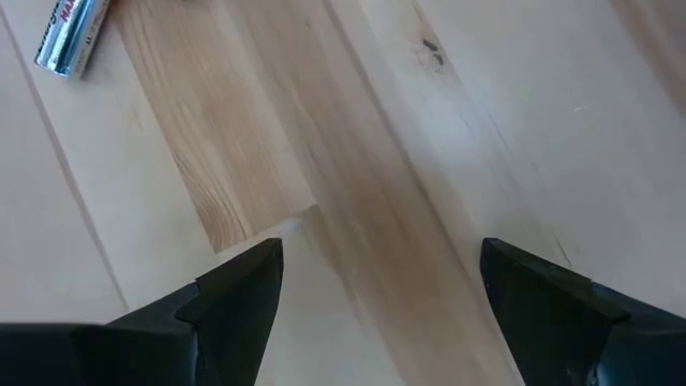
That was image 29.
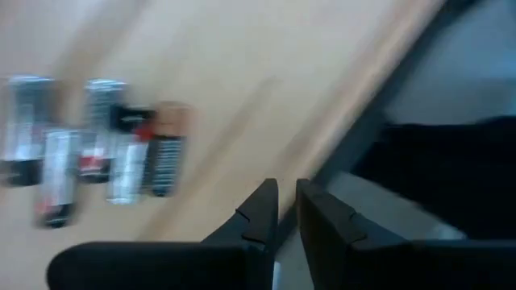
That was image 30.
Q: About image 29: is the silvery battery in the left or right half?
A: left
